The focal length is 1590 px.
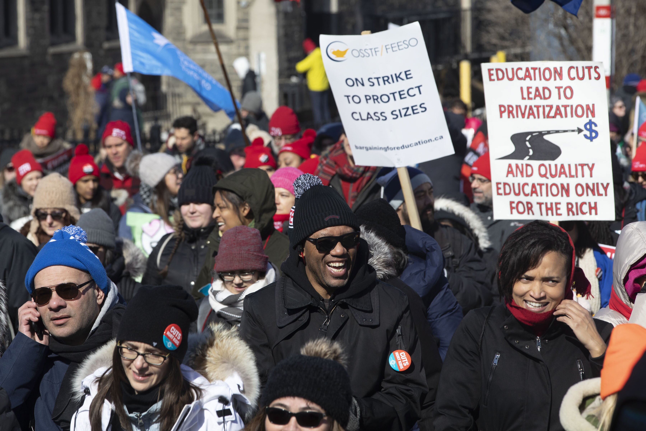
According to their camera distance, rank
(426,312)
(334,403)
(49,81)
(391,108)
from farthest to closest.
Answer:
(49,81) > (391,108) > (426,312) > (334,403)

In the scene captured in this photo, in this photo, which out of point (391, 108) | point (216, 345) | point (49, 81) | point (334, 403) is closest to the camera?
point (334, 403)

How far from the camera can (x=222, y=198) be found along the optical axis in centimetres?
1009

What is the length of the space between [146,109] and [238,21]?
423 centimetres

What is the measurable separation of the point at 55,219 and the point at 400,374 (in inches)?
203

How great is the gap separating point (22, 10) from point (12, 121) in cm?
293

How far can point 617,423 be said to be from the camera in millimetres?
3207

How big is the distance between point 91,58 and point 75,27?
4.91 feet

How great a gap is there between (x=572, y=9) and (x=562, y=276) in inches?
252

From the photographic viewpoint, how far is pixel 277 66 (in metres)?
49.0

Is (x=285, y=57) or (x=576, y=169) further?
(x=285, y=57)

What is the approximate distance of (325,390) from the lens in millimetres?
5105

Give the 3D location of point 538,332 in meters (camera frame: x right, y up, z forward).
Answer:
(0.88, -0.48, 6.46)

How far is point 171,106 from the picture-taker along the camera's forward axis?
5094 cm

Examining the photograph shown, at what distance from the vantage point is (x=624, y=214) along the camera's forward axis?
40.9 feet

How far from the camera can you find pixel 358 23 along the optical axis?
54.7m

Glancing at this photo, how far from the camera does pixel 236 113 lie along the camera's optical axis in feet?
51.5

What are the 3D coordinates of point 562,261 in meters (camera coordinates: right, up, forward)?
(0.98, -0.19, 6.53)

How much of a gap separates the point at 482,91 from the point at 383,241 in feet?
95.7

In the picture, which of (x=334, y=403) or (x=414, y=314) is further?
(x=414, y=314)

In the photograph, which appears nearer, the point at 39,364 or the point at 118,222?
the point at 39,364

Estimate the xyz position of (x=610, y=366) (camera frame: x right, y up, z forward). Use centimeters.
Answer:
(68, -36, 377)

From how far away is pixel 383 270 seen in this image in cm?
780
